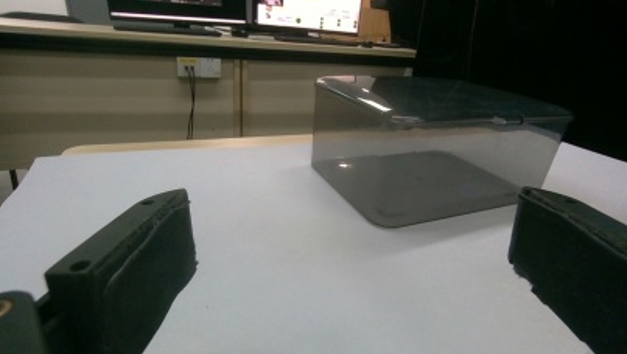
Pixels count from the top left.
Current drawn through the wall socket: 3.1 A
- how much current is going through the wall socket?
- 3.1 A
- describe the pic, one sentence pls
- A smoky see-through plastic box sits on a white tabletop in front of two dark gripper fingers, with a desk and lit screens in the background.
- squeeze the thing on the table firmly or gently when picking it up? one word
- Gently
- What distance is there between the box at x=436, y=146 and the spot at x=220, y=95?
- Around 53.0 inches.
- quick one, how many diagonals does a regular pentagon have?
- A regular pentagon has five diagonals.
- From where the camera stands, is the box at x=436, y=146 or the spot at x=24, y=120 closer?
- The nearer one is the box at x=436, y=146.
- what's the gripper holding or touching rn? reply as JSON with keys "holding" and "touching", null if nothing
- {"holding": null, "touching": null}
